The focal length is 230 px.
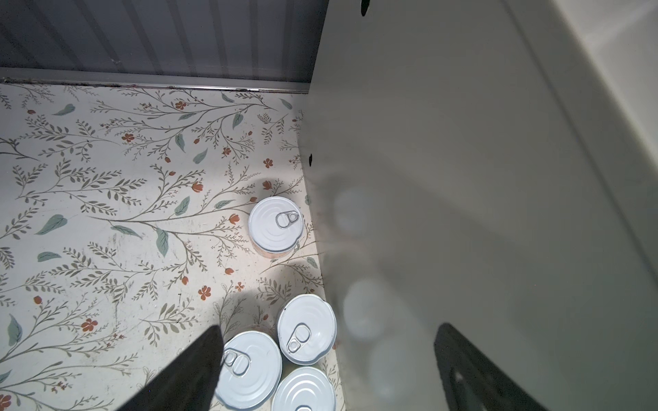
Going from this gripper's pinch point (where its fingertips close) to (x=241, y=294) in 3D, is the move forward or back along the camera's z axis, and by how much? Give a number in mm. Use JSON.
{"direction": "forward", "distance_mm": 241}

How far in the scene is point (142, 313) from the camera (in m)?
0.298

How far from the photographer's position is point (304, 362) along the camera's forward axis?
278mm

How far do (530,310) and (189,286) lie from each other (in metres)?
0.365

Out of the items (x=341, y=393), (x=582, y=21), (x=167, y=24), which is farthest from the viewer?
(x=167, y=24)

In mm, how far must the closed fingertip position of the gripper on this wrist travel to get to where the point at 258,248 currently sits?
265

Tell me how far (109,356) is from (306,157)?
0.350 metres

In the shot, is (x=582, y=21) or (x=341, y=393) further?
(x=341, y=393)

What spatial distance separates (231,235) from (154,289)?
11.4 cm

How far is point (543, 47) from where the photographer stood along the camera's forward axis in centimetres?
7.3

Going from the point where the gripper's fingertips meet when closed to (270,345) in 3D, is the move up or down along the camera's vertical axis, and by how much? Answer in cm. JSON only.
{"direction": "down", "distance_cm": 10.4}

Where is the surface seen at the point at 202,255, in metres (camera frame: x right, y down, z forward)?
(-0.185, 0.068, 0.337)

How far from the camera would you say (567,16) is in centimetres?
6.8

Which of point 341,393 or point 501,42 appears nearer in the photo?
point 501,42

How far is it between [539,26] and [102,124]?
0.508 meters

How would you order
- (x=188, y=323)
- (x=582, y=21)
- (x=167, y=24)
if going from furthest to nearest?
1. (x=167, y=24)
2. (x=188, y=323)
3. (x=582, y=21)

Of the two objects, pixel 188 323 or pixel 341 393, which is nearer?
pixel 188 323

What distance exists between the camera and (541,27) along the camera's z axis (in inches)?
2.86

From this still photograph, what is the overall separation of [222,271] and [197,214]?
0.294ft

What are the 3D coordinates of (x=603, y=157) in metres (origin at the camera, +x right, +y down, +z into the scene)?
(0.075, -0.012, 0.063)

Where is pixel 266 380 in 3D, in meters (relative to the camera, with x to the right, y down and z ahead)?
(-0.072, 0.186, 0.263)

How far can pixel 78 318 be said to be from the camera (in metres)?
0.281

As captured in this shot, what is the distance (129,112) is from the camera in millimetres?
371

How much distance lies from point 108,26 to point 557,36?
526mm

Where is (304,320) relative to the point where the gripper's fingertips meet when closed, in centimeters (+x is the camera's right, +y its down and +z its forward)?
(-3.0, 8.5, 19.8)

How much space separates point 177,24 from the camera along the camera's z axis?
0.360 metres

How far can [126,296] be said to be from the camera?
29.9cm
